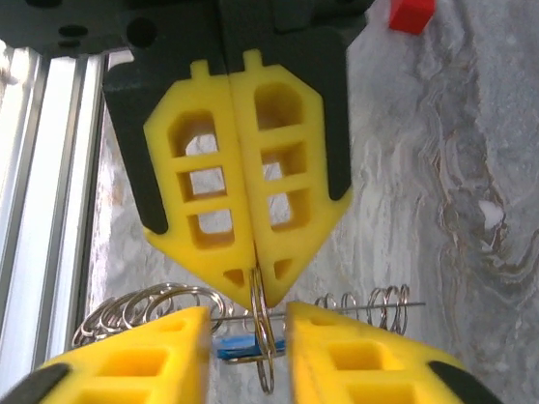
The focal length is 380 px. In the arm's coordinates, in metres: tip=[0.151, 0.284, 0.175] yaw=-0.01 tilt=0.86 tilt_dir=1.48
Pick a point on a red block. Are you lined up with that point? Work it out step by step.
Red block: at (411, 11)
Going straight down, the gripper lands at: (226, 336)
Offset right in the image ≈ 0.157 m
Offset up in the image ≈ 0.254 m
Image right, in the arm's axes = (cos(yaw), sin(yaw)) = (cos(-0.01), sin(-0.01)) = (1.000, -0.010)
Image up, in the arm's axes = (-sin(yaw), cos(yaw)) = (0.010, 1.000)
Move = offset right × image right + offset up × image up = 0.157 × (1.000, -0.010) + 0.254 × (0.010, 1.000) = (0.160, 0.252) m
Target = tip + move = (0.151, 0.284) + (0.160, 0.252) = (0.311, 0.536) m
Distance to move = √(0.160² + 0.252²) = 0.299 m
Lined up (within 0.02 m)? 0.299 ≥ 0.02, so no
